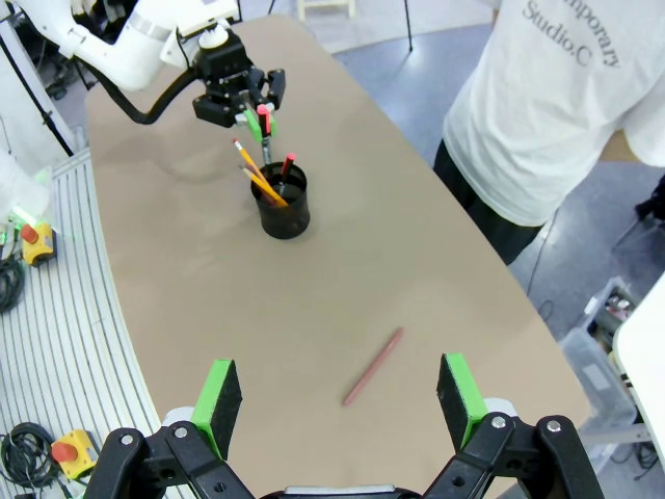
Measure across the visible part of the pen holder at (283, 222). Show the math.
Real size ≈ 12.0 cm
Edge pixels: (277, 162), (282, 238)
Size in pixels = √((282 - 277)² + (238 - 162)²) = 76 px
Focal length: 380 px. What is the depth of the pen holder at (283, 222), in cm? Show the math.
Depth = focal length · real size / size in pixels = 380 · 12.0 / 76 = 60.0 cm
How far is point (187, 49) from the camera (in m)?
0.44
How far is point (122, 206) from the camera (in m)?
0.64
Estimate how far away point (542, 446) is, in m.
0.08
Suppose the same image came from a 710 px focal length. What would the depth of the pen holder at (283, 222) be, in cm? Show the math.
Depth = focal length · real size / size in pixels = 710 · 12.0 / 76 = 112.1 cm
